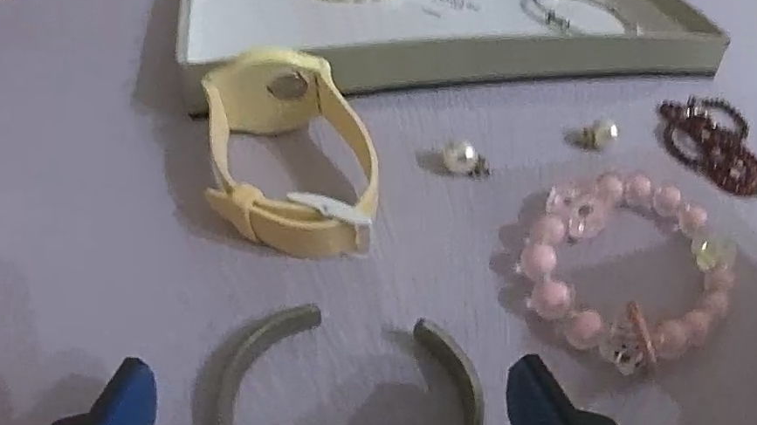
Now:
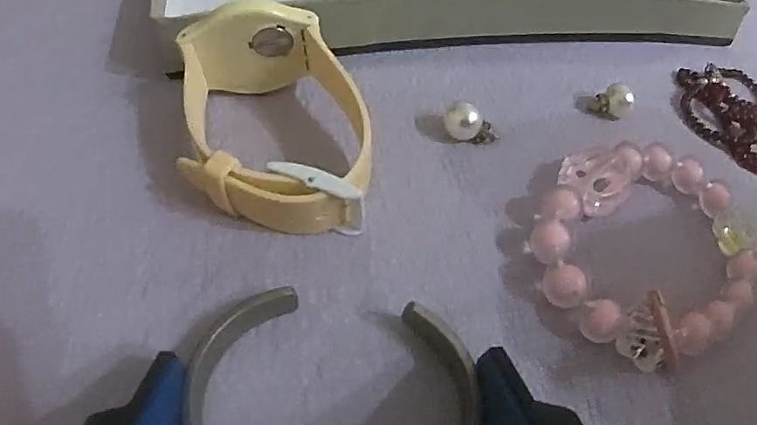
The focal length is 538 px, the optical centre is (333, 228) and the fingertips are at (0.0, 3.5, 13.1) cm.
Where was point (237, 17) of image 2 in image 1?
[257, 64]
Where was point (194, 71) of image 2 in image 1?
[218, 113]
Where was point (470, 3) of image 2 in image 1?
[466, 48]
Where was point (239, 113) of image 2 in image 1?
[257, 150]
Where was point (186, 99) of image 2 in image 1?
[212, 137]
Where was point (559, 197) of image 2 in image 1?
[546, 223]
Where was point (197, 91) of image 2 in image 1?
[221, 130]
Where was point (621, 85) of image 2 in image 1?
[606, 119]
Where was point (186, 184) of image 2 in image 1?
[212, 213]
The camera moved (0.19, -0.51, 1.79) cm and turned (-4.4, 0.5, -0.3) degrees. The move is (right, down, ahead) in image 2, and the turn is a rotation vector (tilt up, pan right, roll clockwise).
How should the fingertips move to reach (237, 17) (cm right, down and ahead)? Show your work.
In image 1: (257, 64)
Lens distortion: too large to triangulate
Estimated depth ≈ 15.7 cm
Right of the camera ≈ -3.0 cm
Down from the camera ≈ -6.6 cm
From the fingertips = (right, down, depth) - fingertips = (-3.0, -6.6, 15.7) - (0.0, 3.5, 13.1) = (-3.0, -10.1, 2.6) cm
If I closed now, would that point be between the fingertips? no
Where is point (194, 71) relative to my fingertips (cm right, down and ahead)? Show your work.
In image 1: (218, 113)
Lens distortion: too large to triangulate
Estimated depth ≈ 16.3 cm
Right of the camera ≈ -4.5 cm
Down from the camera ≈ -5.0 cm
From the fingertips = (right, down, depth) - fingertips = (-4.5, -5.0, 16.3) - (0.0, 3.5, 13.1) = (-4.5, -8.5, 3.2) cm
If I closed now, would that point be between the fingertips? no
